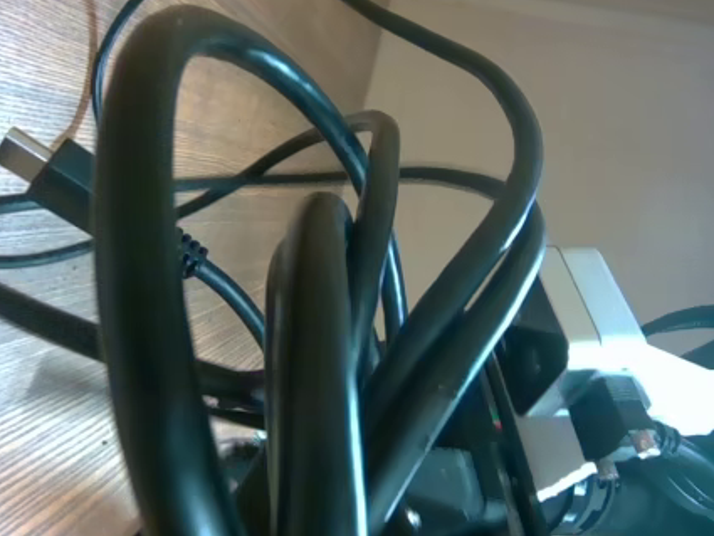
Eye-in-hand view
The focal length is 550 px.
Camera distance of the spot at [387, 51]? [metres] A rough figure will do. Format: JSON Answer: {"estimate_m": 0.92}
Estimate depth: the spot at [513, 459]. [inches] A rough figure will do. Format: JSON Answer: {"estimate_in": 7}
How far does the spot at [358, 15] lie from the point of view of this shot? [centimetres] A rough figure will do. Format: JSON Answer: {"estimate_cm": 76}
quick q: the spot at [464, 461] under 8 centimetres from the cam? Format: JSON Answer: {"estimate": false}
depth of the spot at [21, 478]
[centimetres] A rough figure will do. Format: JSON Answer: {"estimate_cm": 33}
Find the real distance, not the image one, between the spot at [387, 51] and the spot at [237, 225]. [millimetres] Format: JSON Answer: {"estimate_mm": 521}
